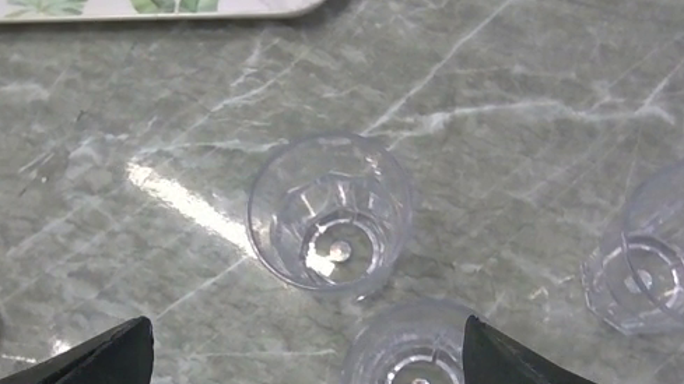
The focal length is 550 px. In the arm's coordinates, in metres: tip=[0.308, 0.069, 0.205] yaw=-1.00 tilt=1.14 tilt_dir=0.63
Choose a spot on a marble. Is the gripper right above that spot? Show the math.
Marble: pixel (66, 169)
Spot straight below the gripper: (359, 375)
Error right in the image ≈ -0.212 m
Error up in the image ≈ 0.147 m
Image right, in the arm's axes = (cos(yaw), sin(yaw)) = (cos(-1.00), sin(-1.00)) = (0.540, -0.841)
Image up, in the arm's axes = (-sin(yaw), cos(yaw)) = (0.841, 0.540)
Move = error right × image right + error up × image up = -0.212 × (0.540, -0.841) + 0.147 × (0.841, 0.540) = (0.009, 0.258) m
Target = tip + move = (0.308, 0.069) + (0.009, 0.258) = (0.317, 0.327) m
Length of the move = √(0.009² + 0.258²) = 0.258 m
Lined up (within 0.02 m)? 0.258 ≥ 0.02, so no
